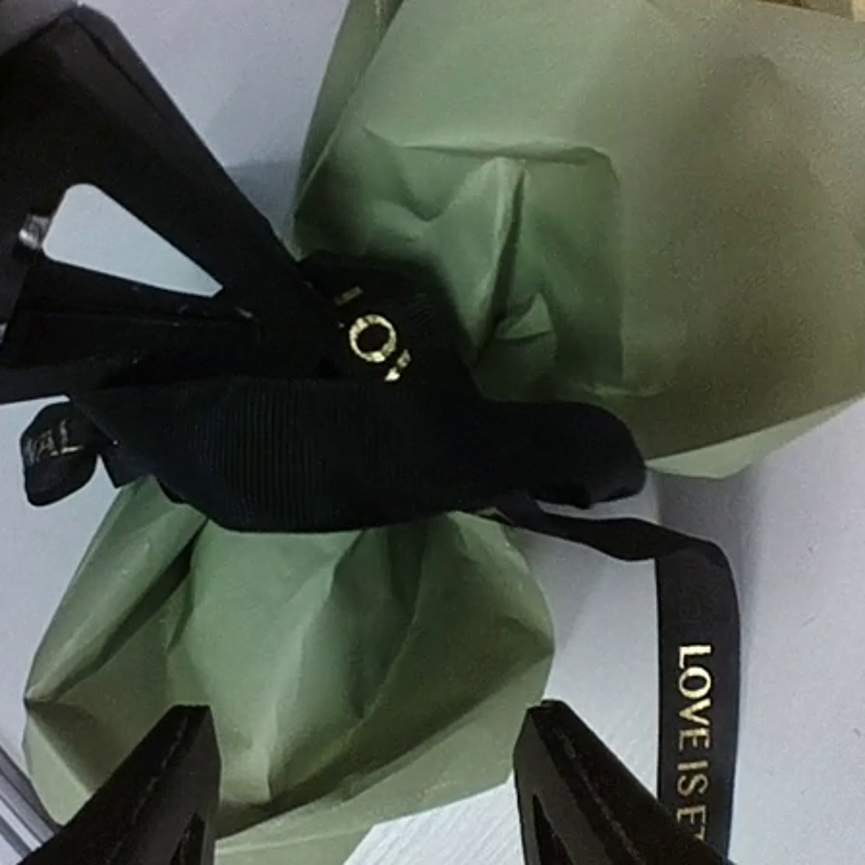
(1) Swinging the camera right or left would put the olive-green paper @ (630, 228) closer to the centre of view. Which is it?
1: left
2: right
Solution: 2
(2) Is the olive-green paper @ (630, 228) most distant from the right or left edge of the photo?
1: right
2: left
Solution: 2
